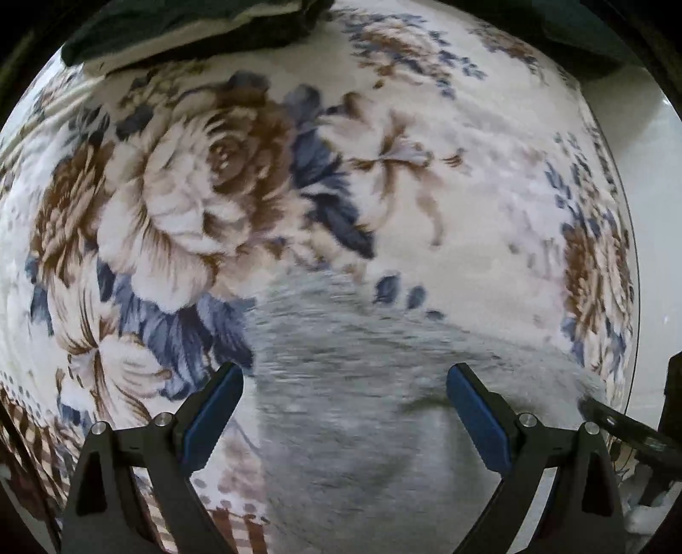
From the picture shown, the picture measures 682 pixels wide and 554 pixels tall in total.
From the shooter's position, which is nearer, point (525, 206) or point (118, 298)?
point (118, 298)

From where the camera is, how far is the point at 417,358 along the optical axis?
171mm

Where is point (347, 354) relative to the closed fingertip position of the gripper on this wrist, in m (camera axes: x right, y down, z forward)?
(0.004, 0.008, 0.036)

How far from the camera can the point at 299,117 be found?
7.03 inches

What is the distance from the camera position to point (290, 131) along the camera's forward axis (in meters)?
0.176

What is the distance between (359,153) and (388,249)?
8.0 cm

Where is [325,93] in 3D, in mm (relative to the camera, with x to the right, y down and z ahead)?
(-14, -173, 184)

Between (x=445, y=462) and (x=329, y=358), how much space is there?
12.5cm

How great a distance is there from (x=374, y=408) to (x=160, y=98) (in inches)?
13.12

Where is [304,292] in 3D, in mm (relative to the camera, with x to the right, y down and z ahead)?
(-24, 2, 168)

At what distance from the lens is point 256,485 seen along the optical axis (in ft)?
0.499

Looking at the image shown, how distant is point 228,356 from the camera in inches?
6.30

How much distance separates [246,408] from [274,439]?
0.030 meters

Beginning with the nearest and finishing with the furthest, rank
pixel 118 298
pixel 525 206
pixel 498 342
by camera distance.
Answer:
1. pixel 118 298
2. pixel 498 342
3. pixel 525 206

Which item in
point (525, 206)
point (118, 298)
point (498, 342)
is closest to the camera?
point (118, 298)

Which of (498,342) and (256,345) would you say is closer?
(256,345)

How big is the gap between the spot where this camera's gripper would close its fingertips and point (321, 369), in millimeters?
40

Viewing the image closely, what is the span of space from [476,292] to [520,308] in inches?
2.19

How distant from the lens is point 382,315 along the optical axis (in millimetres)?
174

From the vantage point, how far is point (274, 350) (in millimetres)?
164

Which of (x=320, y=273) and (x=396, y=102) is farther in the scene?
(x=396, y=102)

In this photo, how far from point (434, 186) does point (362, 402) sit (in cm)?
17.2

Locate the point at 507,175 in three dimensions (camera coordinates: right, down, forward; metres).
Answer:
(0.167, -0.115, 0.208)

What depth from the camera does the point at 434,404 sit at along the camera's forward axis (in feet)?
0.545

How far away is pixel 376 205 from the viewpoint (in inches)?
7.18

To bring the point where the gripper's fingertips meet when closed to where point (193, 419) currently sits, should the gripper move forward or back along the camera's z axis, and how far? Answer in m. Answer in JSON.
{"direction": "back", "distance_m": 0.063}

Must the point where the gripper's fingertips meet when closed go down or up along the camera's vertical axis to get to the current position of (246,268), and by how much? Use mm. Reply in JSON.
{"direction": "up", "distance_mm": 48}
